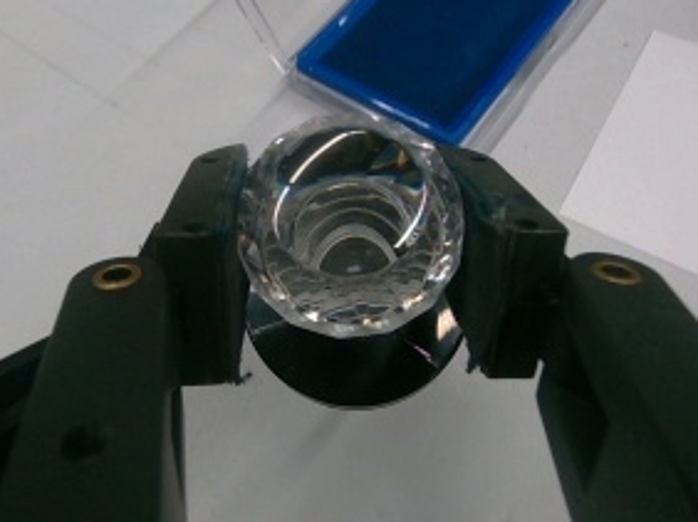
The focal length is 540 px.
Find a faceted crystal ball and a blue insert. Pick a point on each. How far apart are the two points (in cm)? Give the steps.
Faceted crystal ball: pixel (350, 206), depth ~ 10.1 cm
Blue insert: pixel (422, 48), depth ~ 23.0 cm
Difference across the image ~ 8.3 cm
Depth difference = 23.0 - 10.1 = 12.9 cm
Total distance = sqrt(difference across the image**2 + depth difference**2) = sqrt(8.3**2 + 12.9**2) = 15.3 cm
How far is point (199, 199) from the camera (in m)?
0.09
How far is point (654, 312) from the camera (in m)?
0.07
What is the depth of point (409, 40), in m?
0.23
